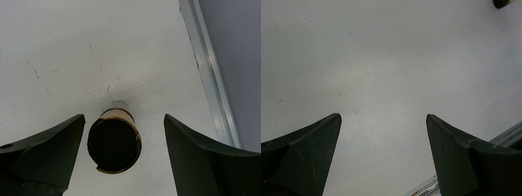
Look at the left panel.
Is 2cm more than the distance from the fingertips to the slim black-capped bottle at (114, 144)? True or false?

False.

